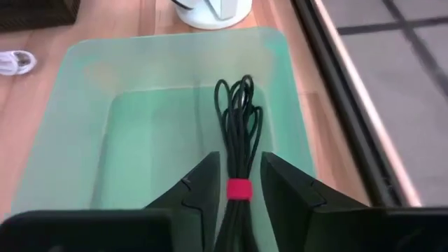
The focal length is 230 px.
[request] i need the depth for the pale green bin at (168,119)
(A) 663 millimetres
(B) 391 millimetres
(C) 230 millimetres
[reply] (C) 230 millimetres
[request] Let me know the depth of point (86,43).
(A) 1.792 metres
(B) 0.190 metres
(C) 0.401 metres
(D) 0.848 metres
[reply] (B) 0.190 metres
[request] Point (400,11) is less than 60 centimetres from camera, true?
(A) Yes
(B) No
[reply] (B) No
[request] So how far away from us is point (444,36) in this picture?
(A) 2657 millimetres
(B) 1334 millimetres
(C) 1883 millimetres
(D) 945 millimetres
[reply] (B) 1334 millimetres
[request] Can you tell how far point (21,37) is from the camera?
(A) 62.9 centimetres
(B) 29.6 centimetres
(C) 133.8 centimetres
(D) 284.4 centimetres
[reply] (B) 29.6 centimetres
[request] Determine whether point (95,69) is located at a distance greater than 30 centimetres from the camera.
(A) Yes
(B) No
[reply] (B) No
